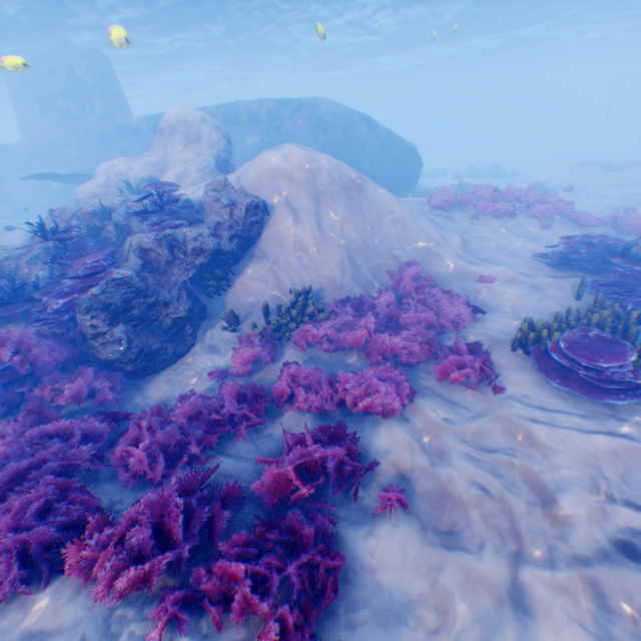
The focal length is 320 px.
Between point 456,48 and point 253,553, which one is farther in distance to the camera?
point 456,48

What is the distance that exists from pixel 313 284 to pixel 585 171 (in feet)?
106

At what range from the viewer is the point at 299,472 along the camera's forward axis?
4238 millimetres

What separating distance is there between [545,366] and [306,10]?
29704 mm

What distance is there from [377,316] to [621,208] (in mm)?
17009

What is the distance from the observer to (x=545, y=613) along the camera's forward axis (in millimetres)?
3123

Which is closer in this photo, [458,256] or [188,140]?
[458,256]

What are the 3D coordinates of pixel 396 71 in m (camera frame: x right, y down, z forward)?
(11.25, -37.03, 47.69)

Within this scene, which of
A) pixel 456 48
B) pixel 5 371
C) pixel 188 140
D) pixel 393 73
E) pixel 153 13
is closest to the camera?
pixel 5 371

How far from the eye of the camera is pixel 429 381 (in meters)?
6.20

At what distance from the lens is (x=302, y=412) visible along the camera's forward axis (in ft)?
18.6

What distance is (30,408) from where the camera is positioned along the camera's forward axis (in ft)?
16.5

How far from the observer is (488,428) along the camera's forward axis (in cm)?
510

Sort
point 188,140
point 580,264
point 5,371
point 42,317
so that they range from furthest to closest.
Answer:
point 188,140, point 580,264, point 42,317, point 5,371

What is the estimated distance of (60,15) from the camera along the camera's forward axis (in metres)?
20.8

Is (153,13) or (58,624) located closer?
(58,624)

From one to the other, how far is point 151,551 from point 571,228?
653 inches

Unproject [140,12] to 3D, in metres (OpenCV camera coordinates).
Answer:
(-11.98, -20.53, 21.36)

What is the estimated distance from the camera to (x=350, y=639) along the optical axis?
3.00 meters

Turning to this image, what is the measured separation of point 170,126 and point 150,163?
70.6 inches

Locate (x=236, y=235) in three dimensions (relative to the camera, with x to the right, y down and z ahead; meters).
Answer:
(-2.15, -2.18, 8.24)

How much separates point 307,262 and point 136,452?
5.92 meters

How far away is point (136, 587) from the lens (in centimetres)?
296
